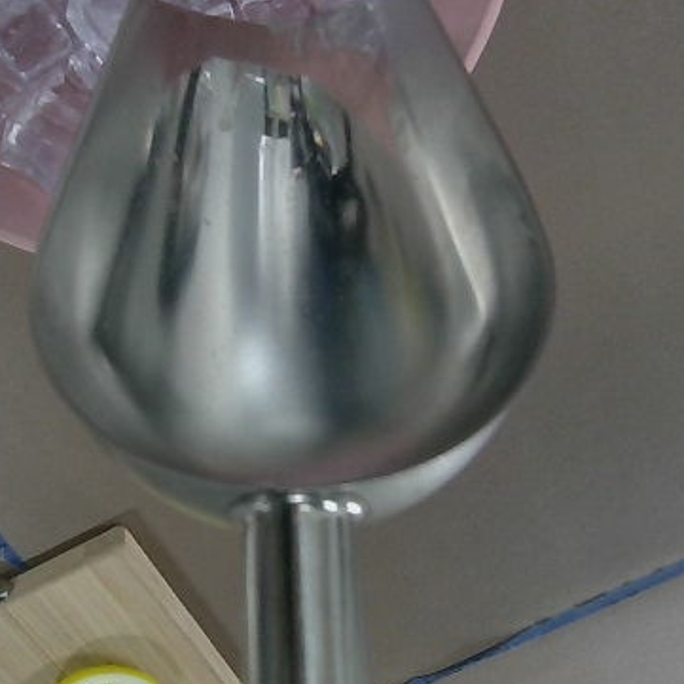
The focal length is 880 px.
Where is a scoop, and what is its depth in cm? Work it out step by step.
Position in the image: (290, 298)
Opposite edges: (37, 271), (485, 440)
Span in the image = √((485 − 37)² + (440 − 271)²) = 479 px
True span ≈ 7.3 cm
Depth = focal length × true span / span in the image = 880 × 7.3 / 479 = 13.4 cm
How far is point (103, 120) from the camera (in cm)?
14.4
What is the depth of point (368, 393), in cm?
12.3
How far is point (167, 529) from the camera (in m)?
0.427
